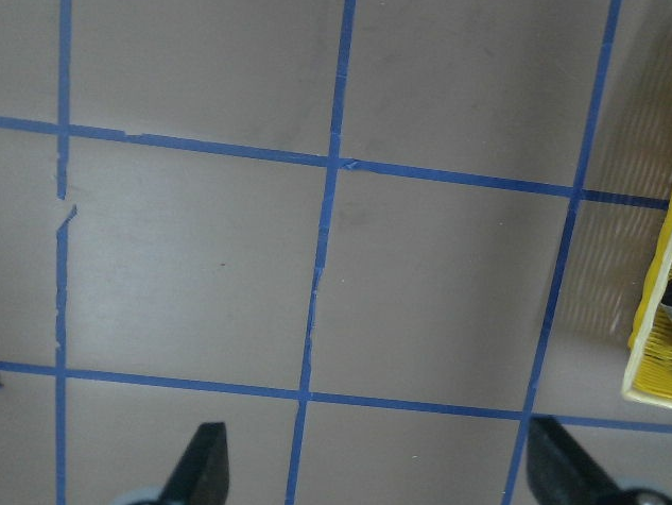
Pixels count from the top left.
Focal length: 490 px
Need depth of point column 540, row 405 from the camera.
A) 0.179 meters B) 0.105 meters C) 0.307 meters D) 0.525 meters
D
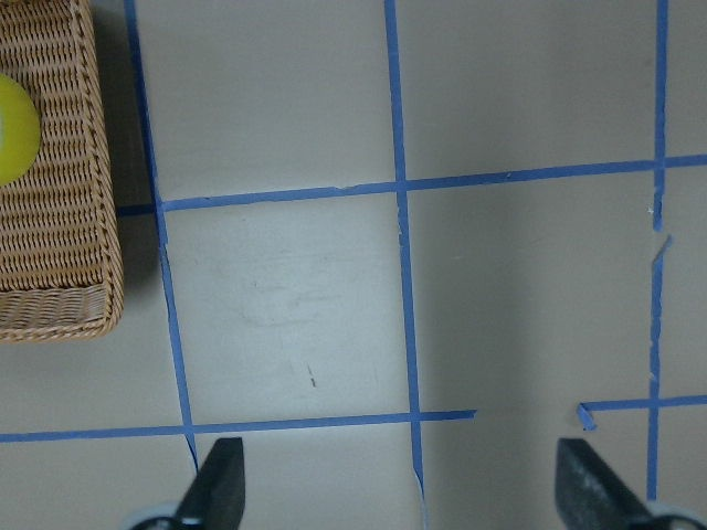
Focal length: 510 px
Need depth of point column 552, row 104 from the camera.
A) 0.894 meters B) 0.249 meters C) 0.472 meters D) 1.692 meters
C
